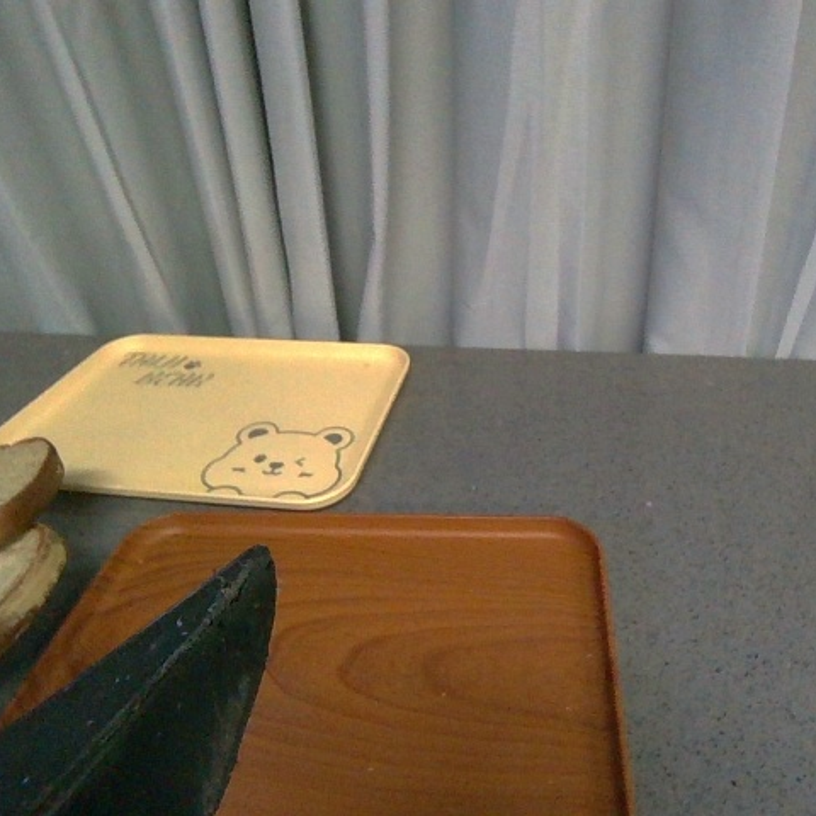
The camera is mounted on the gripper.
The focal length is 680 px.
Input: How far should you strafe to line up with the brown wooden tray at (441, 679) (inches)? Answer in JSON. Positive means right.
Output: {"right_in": -1.6}
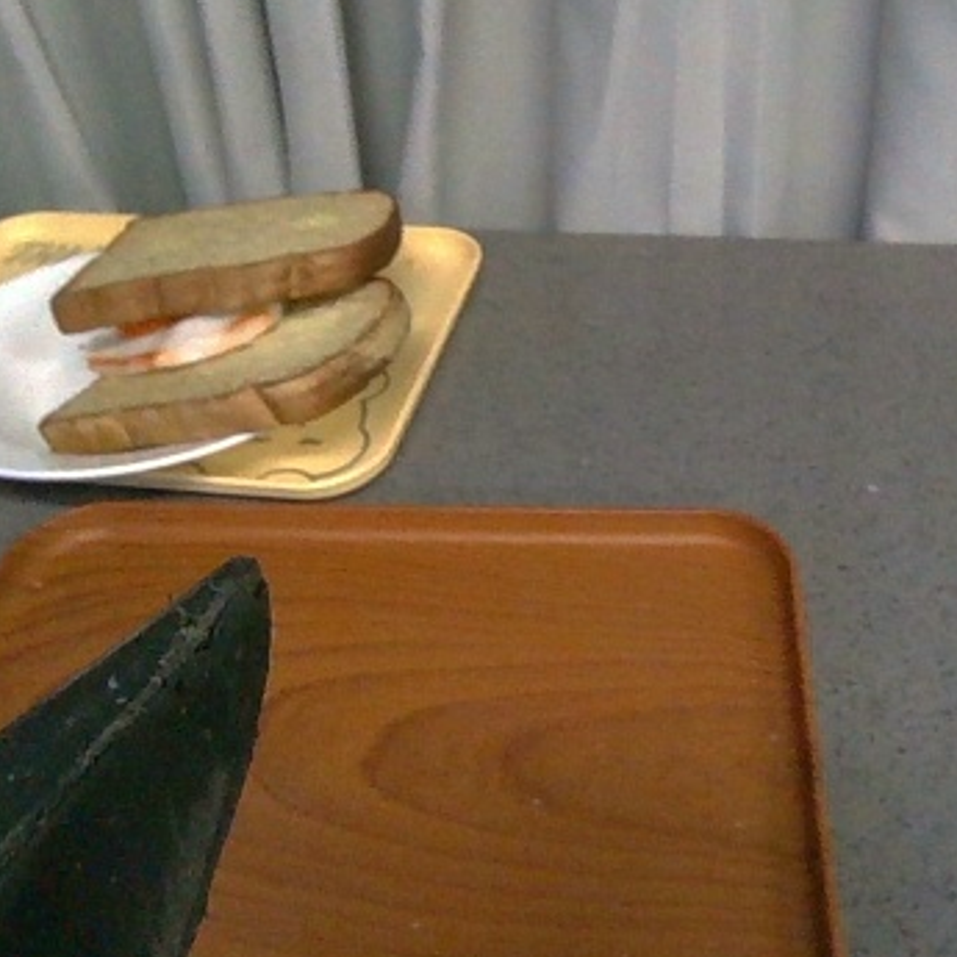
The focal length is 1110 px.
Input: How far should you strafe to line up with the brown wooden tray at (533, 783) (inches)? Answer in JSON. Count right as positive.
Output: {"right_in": -1.6}
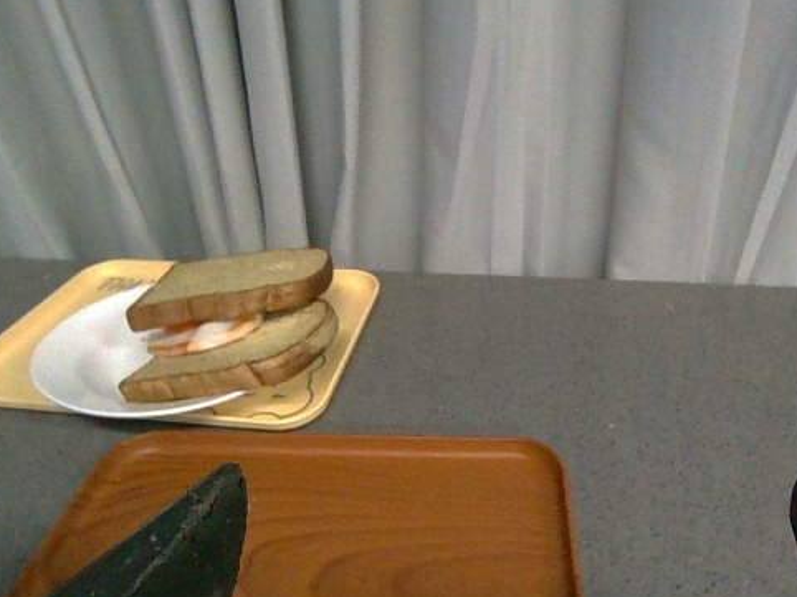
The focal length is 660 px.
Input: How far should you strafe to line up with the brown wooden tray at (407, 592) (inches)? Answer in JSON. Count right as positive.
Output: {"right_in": -1.6}
